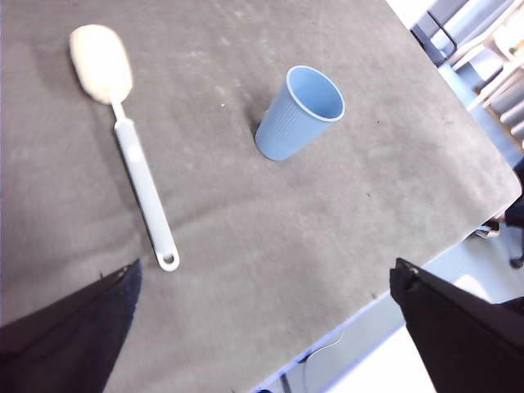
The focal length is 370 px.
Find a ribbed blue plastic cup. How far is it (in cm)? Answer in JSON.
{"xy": [291, 126], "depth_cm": 42.8}
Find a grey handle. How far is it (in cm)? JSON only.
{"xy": [166, 251], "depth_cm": 35.6}
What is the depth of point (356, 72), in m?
0.719
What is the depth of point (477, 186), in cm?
73.6
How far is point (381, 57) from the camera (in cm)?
80.3
